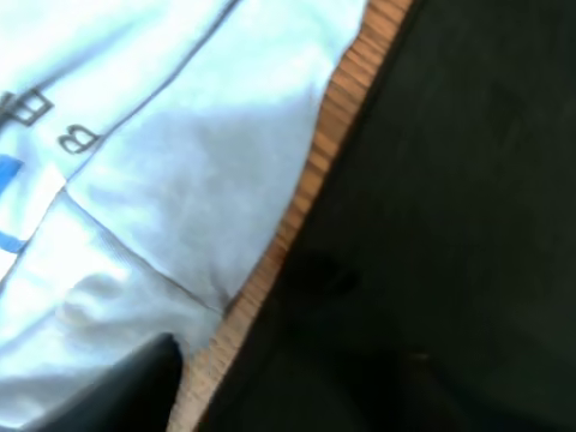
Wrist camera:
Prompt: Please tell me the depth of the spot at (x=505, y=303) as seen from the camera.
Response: 13.2 cm

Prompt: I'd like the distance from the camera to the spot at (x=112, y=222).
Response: 13.7 cm

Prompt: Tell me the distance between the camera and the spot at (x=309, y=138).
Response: 13.9 cm

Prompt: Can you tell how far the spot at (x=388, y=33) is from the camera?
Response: 13.9 cm

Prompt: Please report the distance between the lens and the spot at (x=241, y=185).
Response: 13.8 cm

